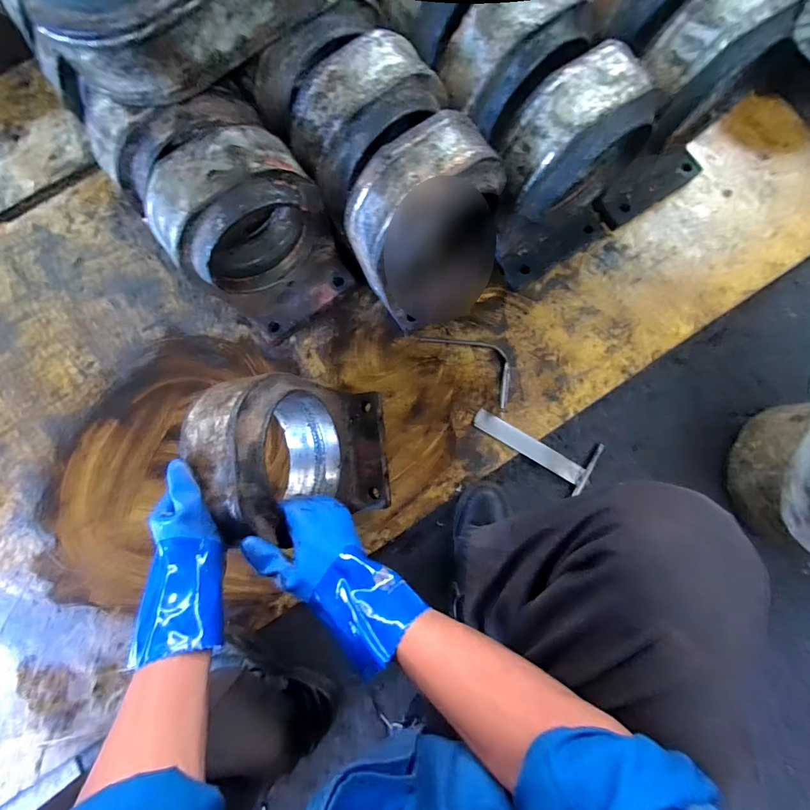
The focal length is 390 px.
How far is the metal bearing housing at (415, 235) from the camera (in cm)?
60.4
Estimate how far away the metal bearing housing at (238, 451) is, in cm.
57.5
